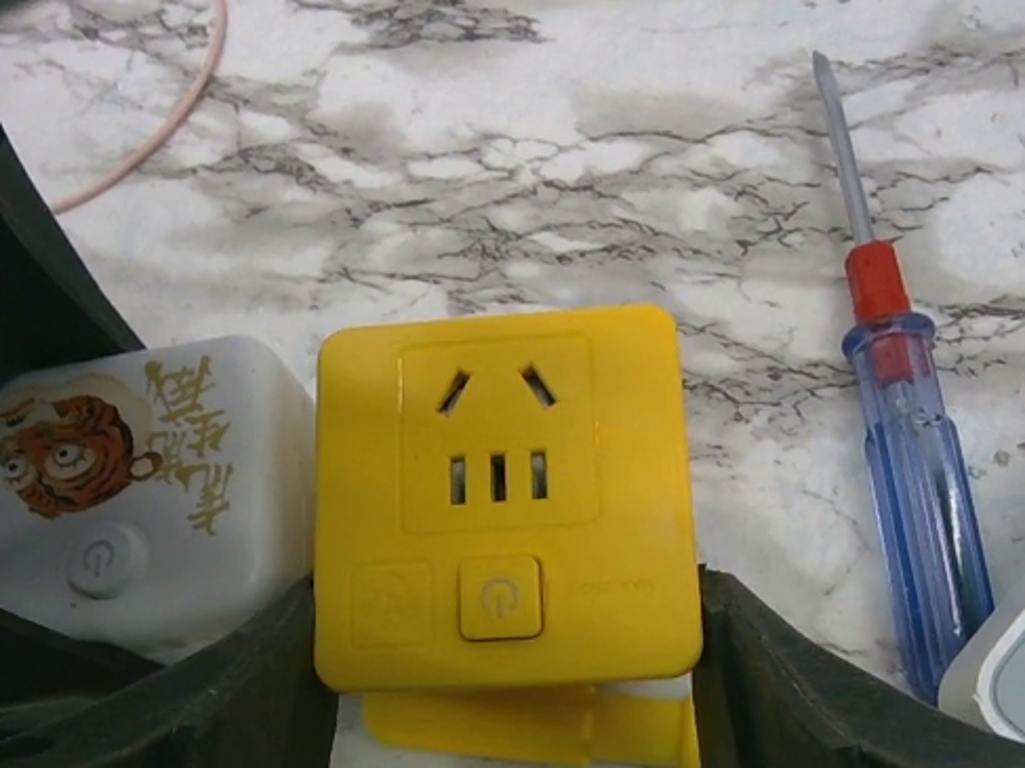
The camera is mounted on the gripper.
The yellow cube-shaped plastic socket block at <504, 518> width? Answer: approx. 5.8 centimetres
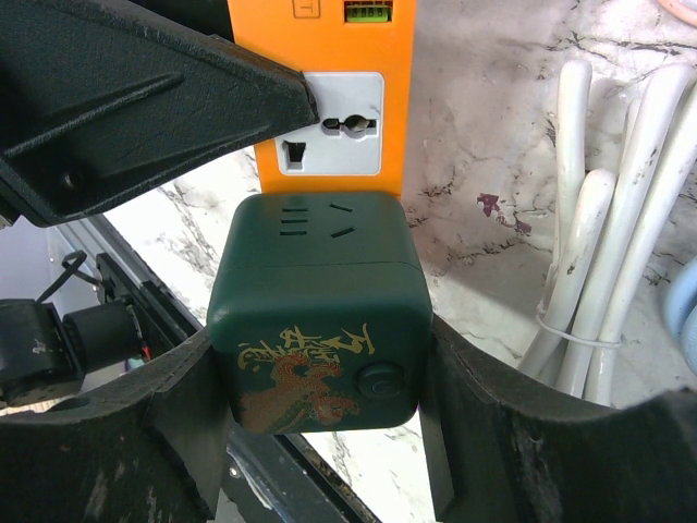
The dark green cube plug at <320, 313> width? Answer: approx. 5.5 centimetres
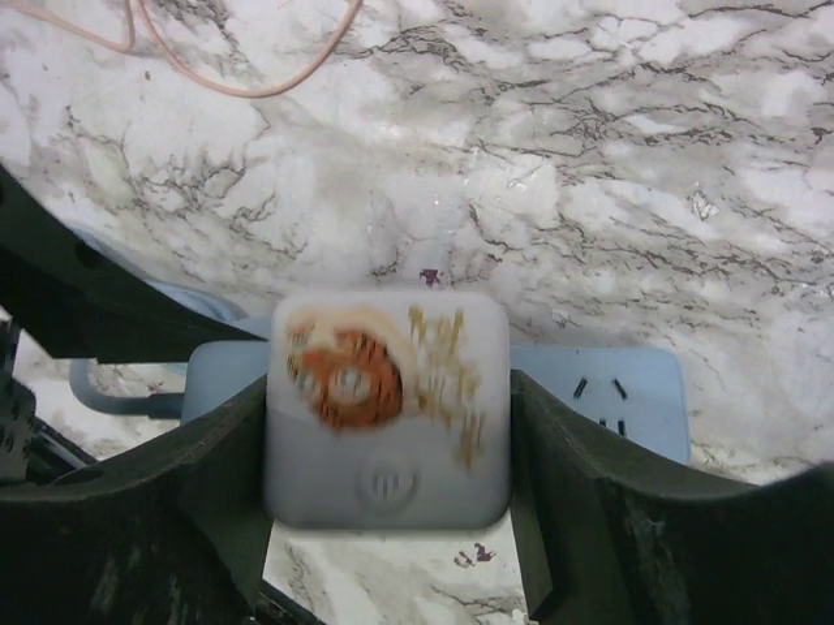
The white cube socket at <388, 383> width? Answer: approx. 5.5 centimetres
